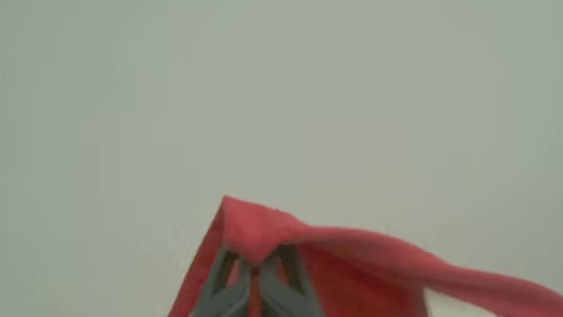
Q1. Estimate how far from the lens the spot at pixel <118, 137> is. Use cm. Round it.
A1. 39

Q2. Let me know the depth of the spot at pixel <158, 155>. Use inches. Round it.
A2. 16

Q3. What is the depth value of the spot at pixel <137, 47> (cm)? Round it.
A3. 41

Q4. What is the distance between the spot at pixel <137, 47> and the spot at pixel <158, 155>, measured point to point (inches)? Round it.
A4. 4

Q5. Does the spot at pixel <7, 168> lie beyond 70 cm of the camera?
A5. no

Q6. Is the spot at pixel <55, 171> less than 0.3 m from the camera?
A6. no

